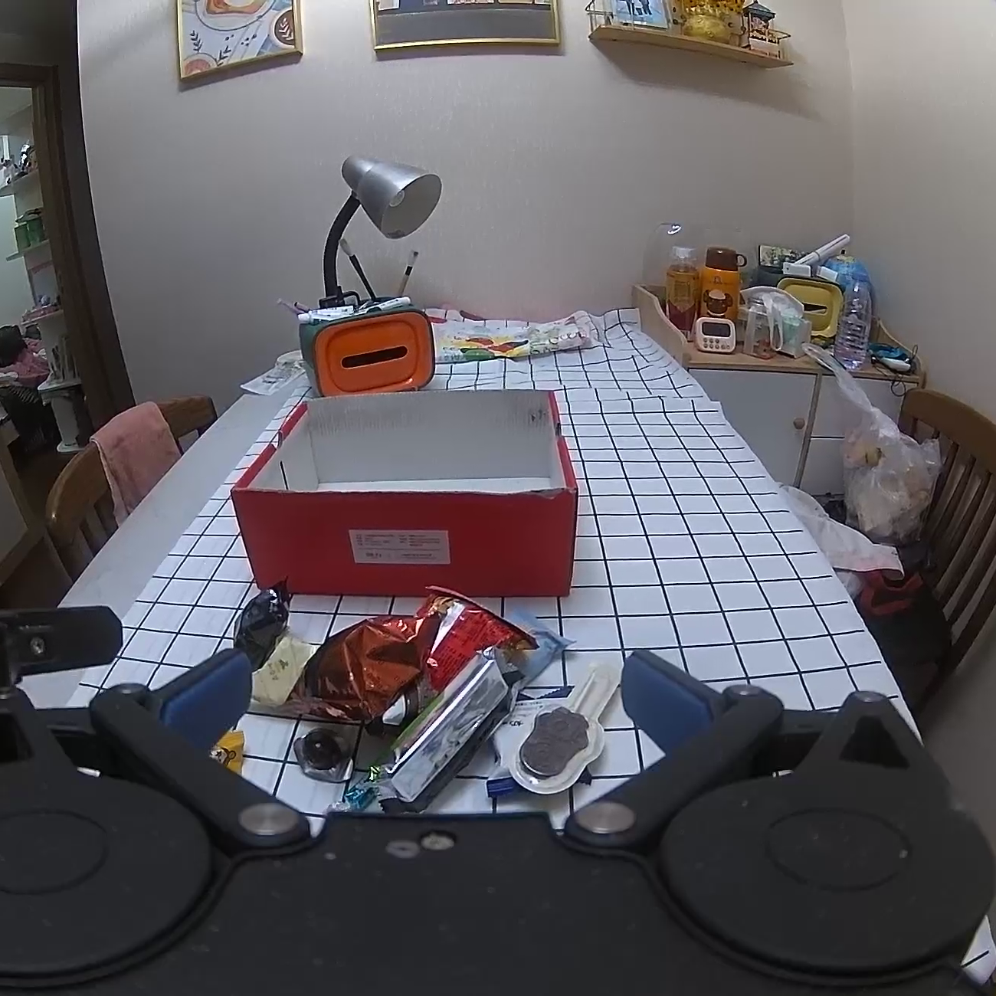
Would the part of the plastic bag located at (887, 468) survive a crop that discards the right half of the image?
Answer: no
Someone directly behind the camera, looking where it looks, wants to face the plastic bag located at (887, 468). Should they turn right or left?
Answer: right
